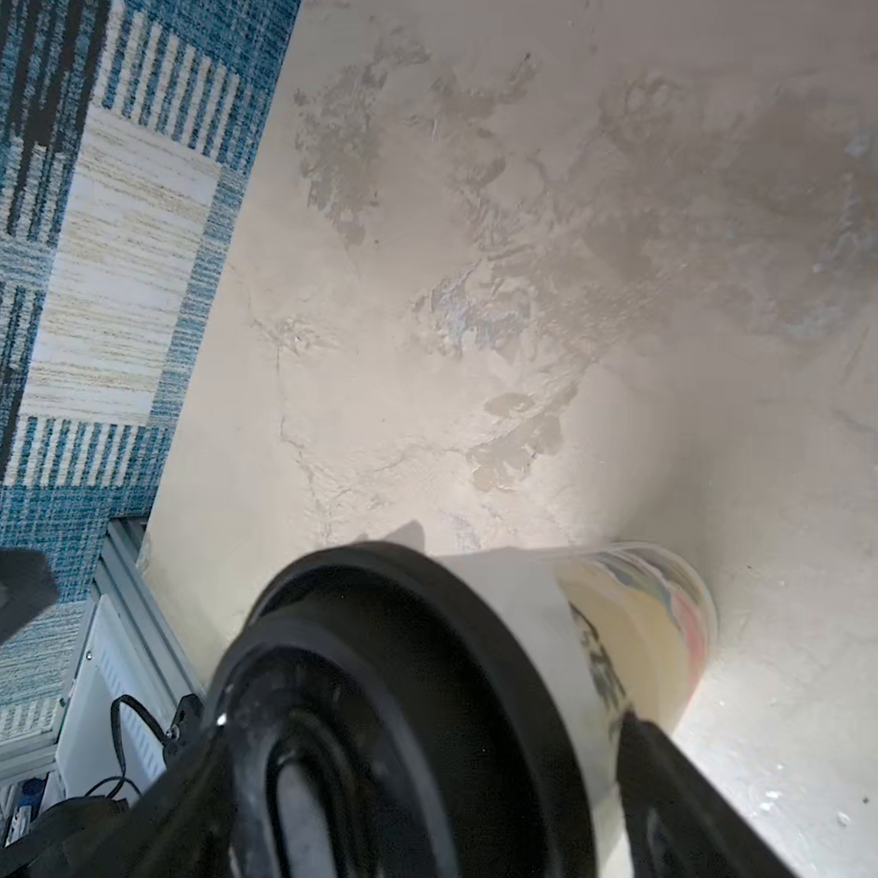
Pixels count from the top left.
> left/right distance from the fingertips to the black lid
Tell me briefly.
About 3 mm left, I think.
